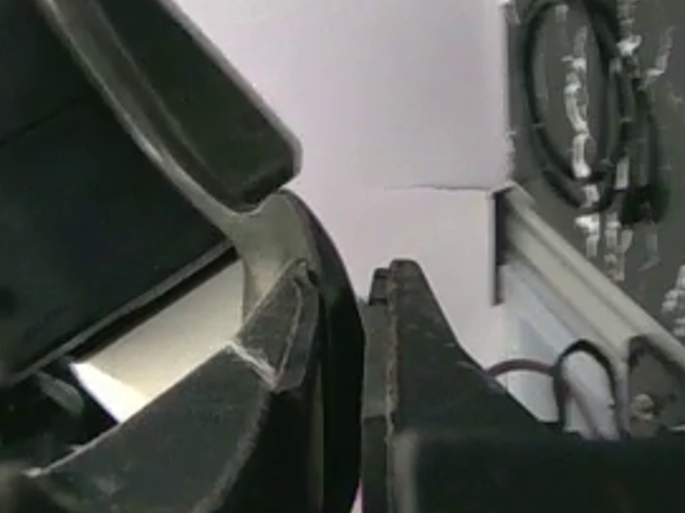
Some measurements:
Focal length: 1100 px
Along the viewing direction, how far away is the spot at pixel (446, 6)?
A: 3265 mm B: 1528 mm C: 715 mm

C

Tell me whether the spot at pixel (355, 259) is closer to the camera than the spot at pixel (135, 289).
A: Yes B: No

B

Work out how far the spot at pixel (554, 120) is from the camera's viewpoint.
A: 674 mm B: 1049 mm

A

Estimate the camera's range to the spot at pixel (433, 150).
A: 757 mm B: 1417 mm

A

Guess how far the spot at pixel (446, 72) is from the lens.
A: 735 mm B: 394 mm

A

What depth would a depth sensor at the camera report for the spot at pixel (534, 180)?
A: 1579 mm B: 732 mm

B

